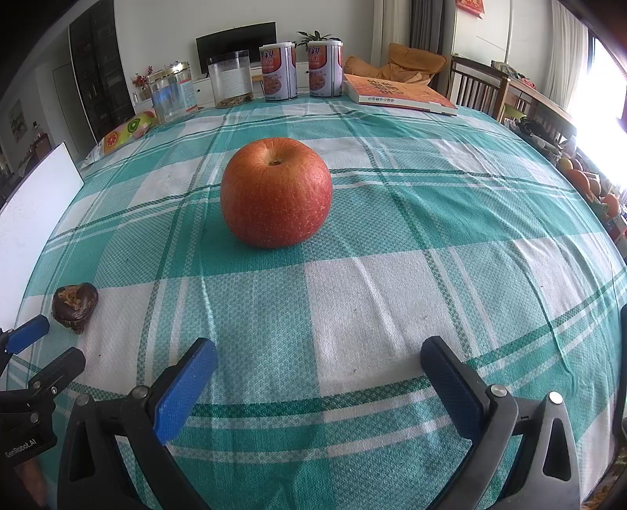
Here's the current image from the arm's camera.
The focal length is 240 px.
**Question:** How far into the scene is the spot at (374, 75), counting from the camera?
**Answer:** around 55.1 inches

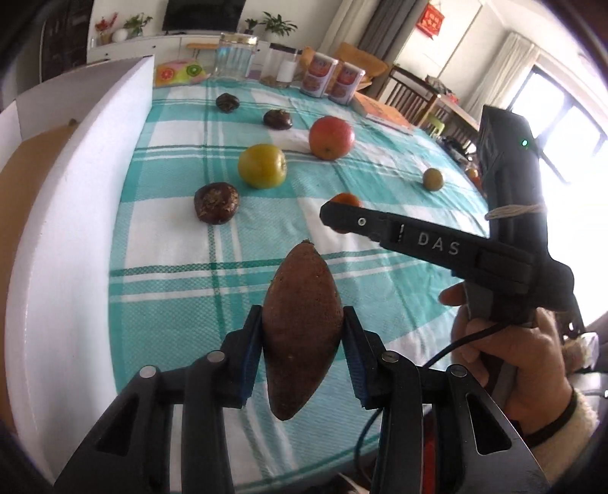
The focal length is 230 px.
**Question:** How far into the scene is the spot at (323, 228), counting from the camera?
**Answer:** around 9.7 inches

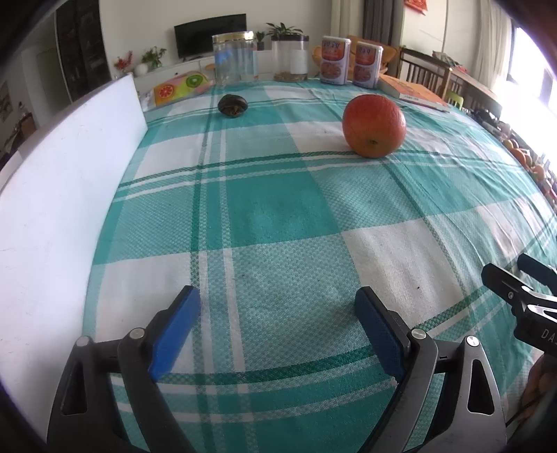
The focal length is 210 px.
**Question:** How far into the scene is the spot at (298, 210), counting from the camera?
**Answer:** around 6.0 inches

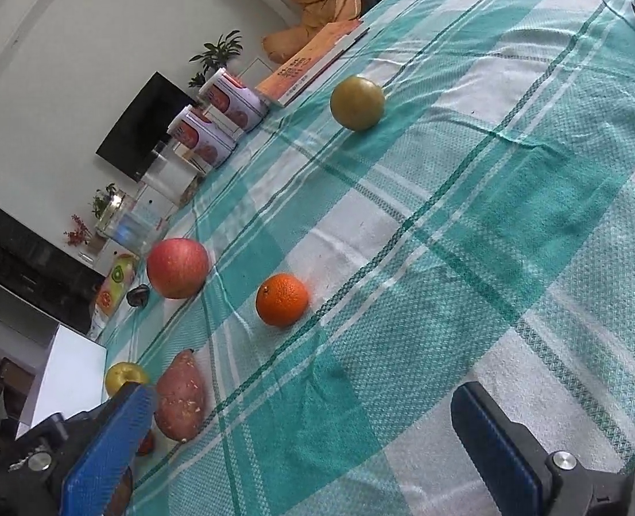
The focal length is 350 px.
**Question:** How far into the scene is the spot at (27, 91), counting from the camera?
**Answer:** around 78.3 inches

